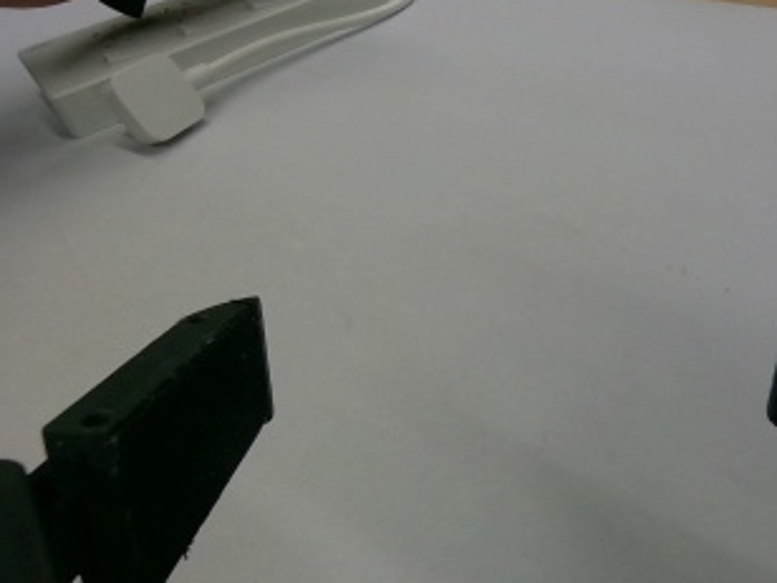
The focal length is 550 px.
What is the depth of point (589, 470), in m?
0.143
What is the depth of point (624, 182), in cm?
22.4
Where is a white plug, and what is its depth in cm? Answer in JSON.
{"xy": [160, 104], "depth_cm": 27.1}
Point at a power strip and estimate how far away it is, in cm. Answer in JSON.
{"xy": [92, 66], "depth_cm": 29.7}
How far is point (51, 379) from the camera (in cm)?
18.1
